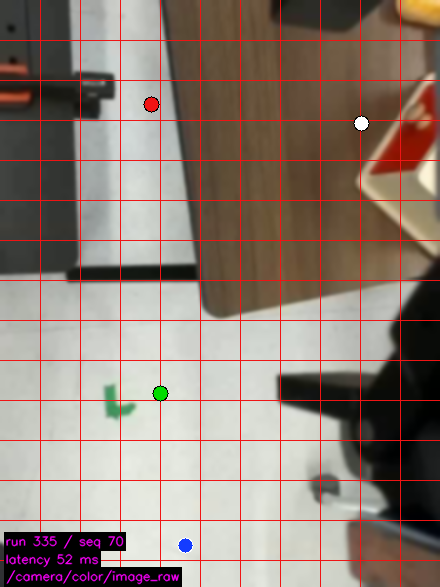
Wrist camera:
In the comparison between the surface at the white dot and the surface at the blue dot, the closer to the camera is the surface at the white dot.
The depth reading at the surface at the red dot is 140 centimetres.
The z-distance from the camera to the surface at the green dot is 151 centimetres.
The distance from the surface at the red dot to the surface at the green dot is 66 centimetres.
